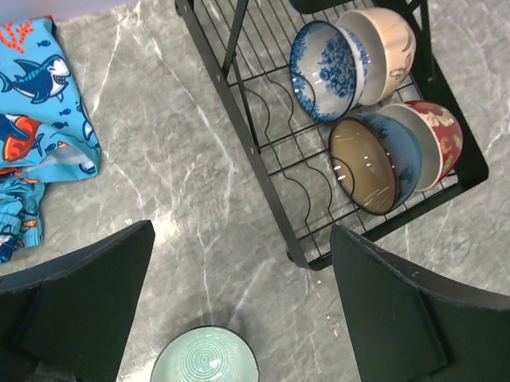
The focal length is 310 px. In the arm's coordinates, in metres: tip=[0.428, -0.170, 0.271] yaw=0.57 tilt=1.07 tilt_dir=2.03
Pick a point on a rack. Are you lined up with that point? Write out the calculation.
Rack: pixel (264, 126)
Going straight down, the gripper lands at: (212, 242)
Gap right in the picture ≈ 0.064 m
Gap up in the picture ≈ 0.156 m
Picture right, in the arm's axes = (cos(yaw), sin(yaw)) = (cos(0.57), sin(0.57)) = (0.842, 0.540)
Picture up, in the arm's axes = (-sin(yaw), cos(yaw)) = (-0.540, 0.842)
Move = gap right × picture right + gap up × picture up = 0.064 × (0.842, 0.540) + 0.156 × (-0.540, 0.842) = (-0.030, 0.166) m
Target = tip + move = (0.428, -0.170) + (-0.030, 0.166) = (0.398, -0.004) m
Length of the move = √((-0.030)² + 0.166²) = 0.169 m
Lined up (within 0.02 m)? 0.169 ≥ 0.02, so no
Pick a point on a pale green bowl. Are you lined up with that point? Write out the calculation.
Pale green bowl: pixel (205, 353)
Going straight down, the gripper lands at: (212, 242)
Gap right in the picture ≈ -0.004 m
Gap up in the picture ≈ -0.129 m
Picture right, in the arm's axes = (cos(yaw), sin(yaw)) = (cos(0.57), sin(0.57)) = (0.842, 0.540)
Picture up, in the arm's axes = (-sin(yaw), cos(yaw)) = (-0.540, 0.842)
Move = gap right × picture right + gap up × picture up = -0.004 × (0.842, 0.540) + (-0.129) × (-0.540, 0.842) = (0.066, -0.111) m
Target = tip + move = (0.428, -0.170) + (0.066, -0.111) = (0.494, -0.281) m
Length of the move = √(0.066² + (-0.111)²) = 0.129 m
Lined up (within 0.02 m)? 0.129 ≥ 0.02, so no
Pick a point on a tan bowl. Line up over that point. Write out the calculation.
Tan bowl: pixel (363, 169)
Going straight down, the gripper lands at: (212, 242)
Gap right in the picture ≈ 0.185 m
Gap up in the picture ≈ 0.094 m
Picture right, in the arm's axes = (cos(yaw), sin(yaw)) = (cos(0.57), sin(0.57)) = (0.842, 0.540)
Picture up, in the arm's axes = (-sin(yaw), cos(yaw)) = (-0.540, 0.842)
Move = gap right × picture right + gap up × picture up = 0.185 × (0.842, 0.540) + 0.094 × (-0.540, 0.842) = (0.105, 0.179) m
Target = tip + move = (0.428, -0.170) + (0.105, 0.179) = (0.533, 0.009) m
Length of the move = √(0.105² + 0.179²) = 0.208 m
Lined up to begin with (within 0.02 m)? 0.208 ≥ 0.02, so no
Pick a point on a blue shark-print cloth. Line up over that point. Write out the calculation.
Blue shark-print cloth: pixel (49, 139)
Going straight down, the gripper lands at: (212, 242)
Gap right in the picture ≈ -0.183 m
Gap up in the picture ≈ 0.105 m
Picture right, in the arm's axes = (cos(yaw), sin(yaw)) = (cos(0.57), sin(0.57)) = (0.842, 0.540)
Picture up, in the arm's axes = (-sin(yaw), cos(yaw)) = (-0.540, 0.842)
Move = gap right × picture right + gap up × picture up = -0.183 × (0.842, 0.540) + 0.105 × (-0.540, 0.842) = (-0.211, -0.010) m
Target = tip + move = (0.428, -0.170) + (-0.211, -0.010) = (0.217, -0.180) m
Length of the move = √((-0.211)² + (-0.010)²) = 0.211 m
Lined up to begin with (within 0.02 m)? 0.211 ≥ 0.02, so no
